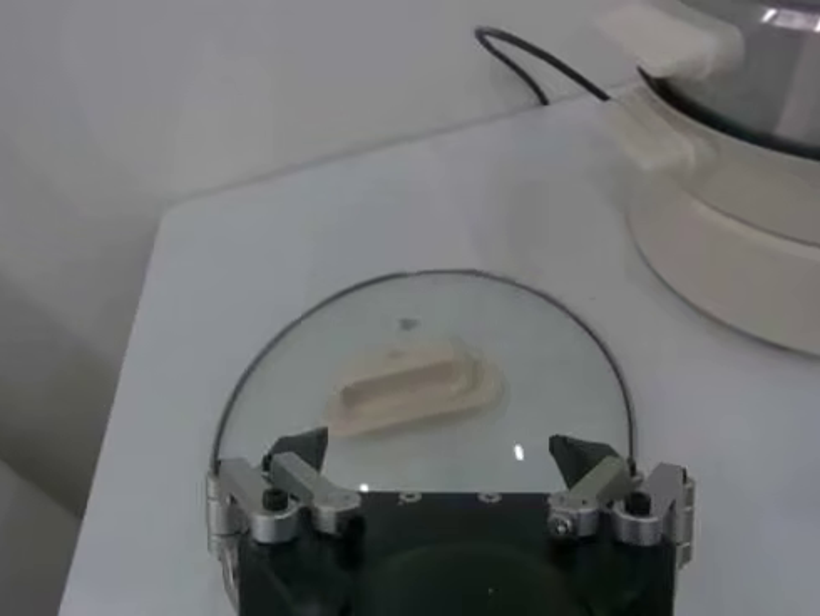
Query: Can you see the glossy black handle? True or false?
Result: False.
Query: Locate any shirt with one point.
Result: Can't see any shirt.
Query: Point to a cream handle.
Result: (405, 385)
